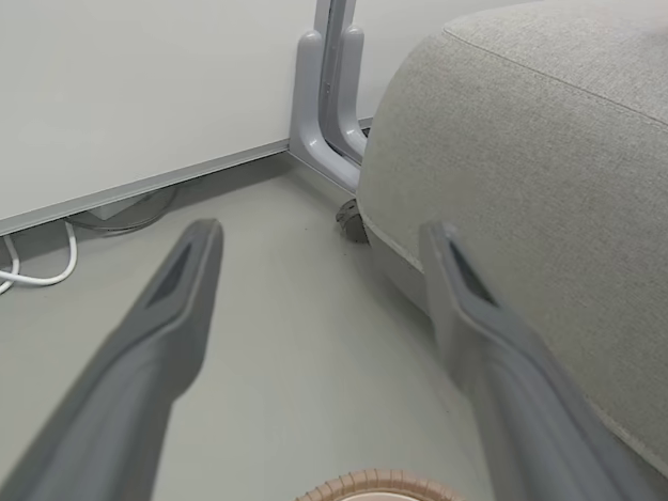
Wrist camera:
Q: Which is nearest the camera out of the surface at <394, 356> and the surface at <545, 130>?
A: The surface at <545, 130>.
Q: The surface at <10, 183> is how far from the camera, in meters?
A: 0.548 metres.
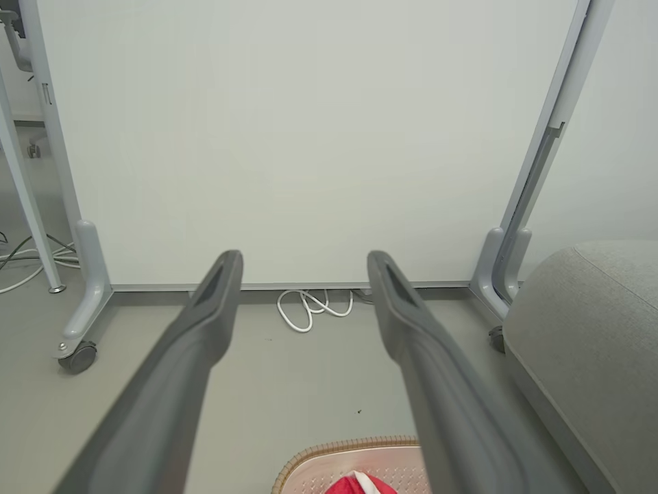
Q: The surface at <203, 226> is how far from the camera, in meters?
A: 0.731 metres.
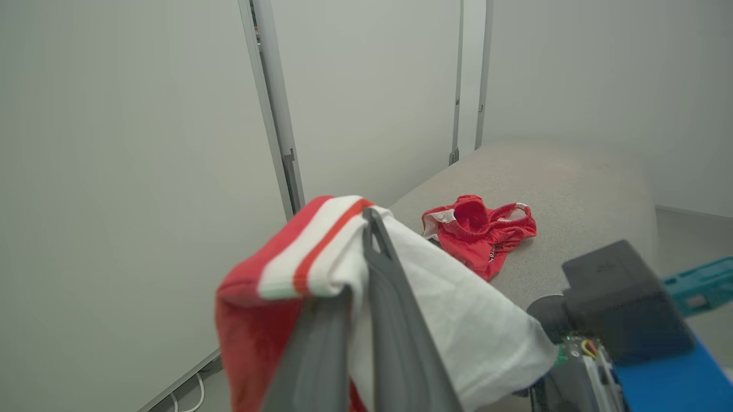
Q: The surface at <393, 181> is how far from the camera, in meters?
A: 1.201 metres.
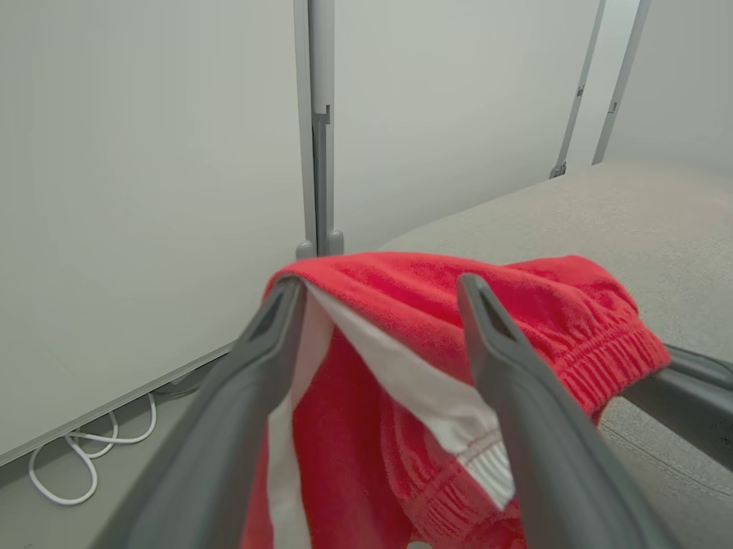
Q: The surface at <436, 173> is how far from the camera, in meters?
A: 1.022 metres.
